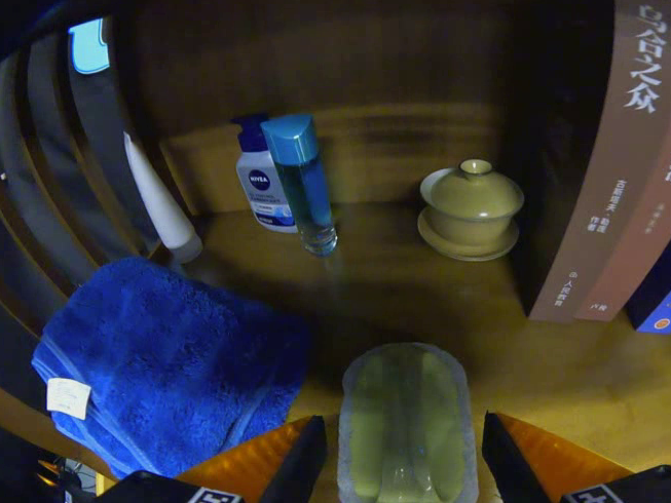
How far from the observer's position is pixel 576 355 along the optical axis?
177 mm

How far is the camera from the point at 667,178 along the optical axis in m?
0.100

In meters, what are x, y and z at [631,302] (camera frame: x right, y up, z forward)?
(0.226, -0.039, 0.183)

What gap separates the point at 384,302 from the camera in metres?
0.252

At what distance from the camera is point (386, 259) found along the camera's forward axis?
28.8cm

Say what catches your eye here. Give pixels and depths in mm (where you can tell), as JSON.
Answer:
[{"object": "blue towel", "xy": [172, 362], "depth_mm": 170}, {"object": "wooden countertop", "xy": [614, 388], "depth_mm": 148}, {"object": "bottles", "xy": [286, 177], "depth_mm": 247}, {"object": "pale oblong packet", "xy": [407, 433]}]

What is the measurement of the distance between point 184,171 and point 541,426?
43.3 centimetres

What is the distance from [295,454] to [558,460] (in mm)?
93

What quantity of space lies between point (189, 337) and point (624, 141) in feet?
0.834

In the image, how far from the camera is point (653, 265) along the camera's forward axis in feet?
0.460

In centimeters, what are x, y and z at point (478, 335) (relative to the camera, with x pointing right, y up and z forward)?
(9.8, -6.6, 21.1)

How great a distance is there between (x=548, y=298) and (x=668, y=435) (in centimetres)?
15.4

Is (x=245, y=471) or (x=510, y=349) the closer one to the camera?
(x=245, y=471)

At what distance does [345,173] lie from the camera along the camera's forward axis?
1.089ft

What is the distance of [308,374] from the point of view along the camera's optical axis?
0.705ft

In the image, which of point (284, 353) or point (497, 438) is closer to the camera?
point (497, 438)

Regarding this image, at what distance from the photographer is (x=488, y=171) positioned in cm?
23.1
